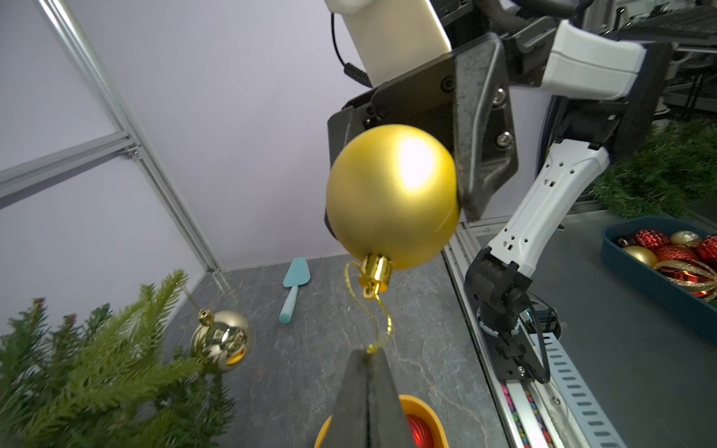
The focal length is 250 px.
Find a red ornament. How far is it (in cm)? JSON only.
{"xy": [419, 426], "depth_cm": 33.5}
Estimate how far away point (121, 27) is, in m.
0.530
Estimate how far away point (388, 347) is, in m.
0.480
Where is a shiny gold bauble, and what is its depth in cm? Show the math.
Pixel: (222, 333)
Endpoints: (194, 332), (249, 349)
Size in pixels = √((249 - 194)² + (349 - 332)²) = 58 px
Physical size ≈ 5.6 cm
Distance from the camera = focal length × physical size / size in pixels = 250 × 5.6 / 58 = 24.1 cm
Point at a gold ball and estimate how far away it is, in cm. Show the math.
Pixel: (392, 187)
Endpoints: (326, 196), (457, 196)
Size in pixels = 457 - 326 = 131 px
Physical size ≈ 4.8 cm
Distance from the camera = focal length × physical size / size in pixels = 250 × 4.8 / 131 = 9.2 cm
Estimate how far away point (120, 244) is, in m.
0.583
